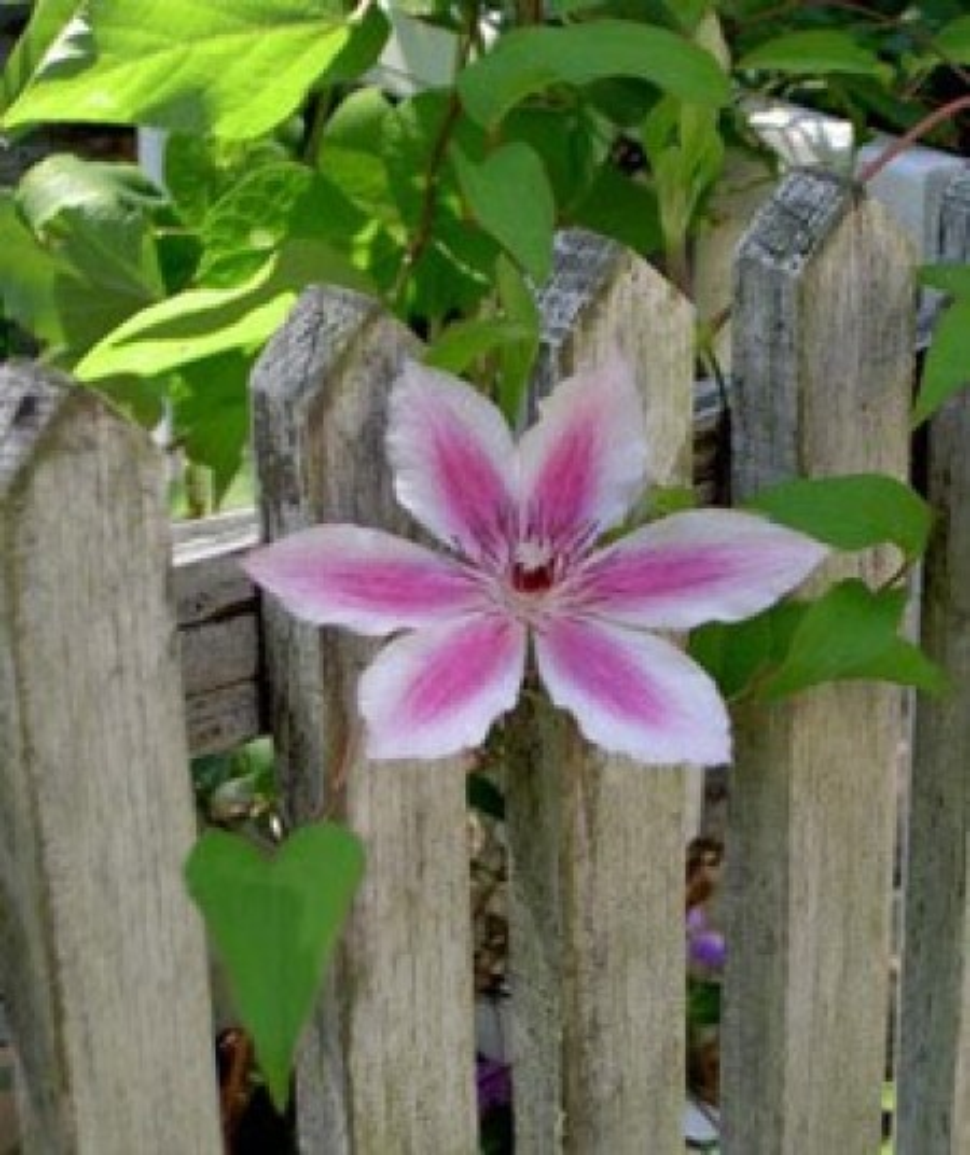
the sunlit leaf at (587, 65)-to-weathered wood plank at (602, 804) depth gap ... 0.21m
the heart-shaped leaf at (274, 927) depth (from camera) ... 1.30m
the weathered wood plank at (602, 804) to the green leaf at (216, 315) dist ... 0.24m
the clematis flower at (533, 576) z-depth ... 1.33m
camera depth of the green leaf at (216, 315) ... 1.44m
